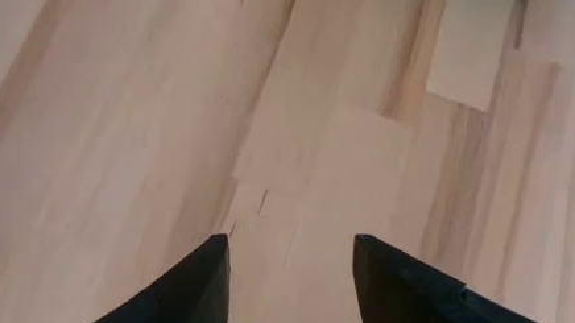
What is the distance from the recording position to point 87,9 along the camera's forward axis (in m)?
0.248

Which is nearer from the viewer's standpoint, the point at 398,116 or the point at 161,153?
the point at 161,153

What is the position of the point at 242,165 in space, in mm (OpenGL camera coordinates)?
(-26, -2, -238)

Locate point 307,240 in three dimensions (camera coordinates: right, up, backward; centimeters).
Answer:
(1.1, -4.3, -23.3)

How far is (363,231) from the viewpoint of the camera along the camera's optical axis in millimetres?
240

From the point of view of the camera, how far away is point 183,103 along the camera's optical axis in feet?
0.795

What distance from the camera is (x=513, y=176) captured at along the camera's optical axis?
0.263m

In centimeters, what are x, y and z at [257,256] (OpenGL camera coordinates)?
(-1.6, -5.1, -22.7)

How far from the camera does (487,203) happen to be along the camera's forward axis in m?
0.256

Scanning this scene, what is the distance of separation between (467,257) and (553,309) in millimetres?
56

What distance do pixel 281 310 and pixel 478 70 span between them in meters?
0.191

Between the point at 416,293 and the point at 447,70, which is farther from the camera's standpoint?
the point at 447,70

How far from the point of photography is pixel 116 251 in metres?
0.216

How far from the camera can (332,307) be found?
0.742ft

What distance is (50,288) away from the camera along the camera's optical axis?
0.206 meters

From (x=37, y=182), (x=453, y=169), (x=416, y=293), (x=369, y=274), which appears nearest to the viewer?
(x=416, y=293)

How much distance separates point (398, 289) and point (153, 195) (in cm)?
17.3

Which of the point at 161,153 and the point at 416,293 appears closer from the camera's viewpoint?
the point at 416,293

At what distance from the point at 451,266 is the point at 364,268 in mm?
166

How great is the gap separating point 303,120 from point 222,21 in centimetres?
7.9

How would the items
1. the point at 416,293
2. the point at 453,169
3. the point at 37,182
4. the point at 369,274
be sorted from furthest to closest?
the point at 453,169 → the point at 37,182 → the point at 369,274 → the point at 416,293

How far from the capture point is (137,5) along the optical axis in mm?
253
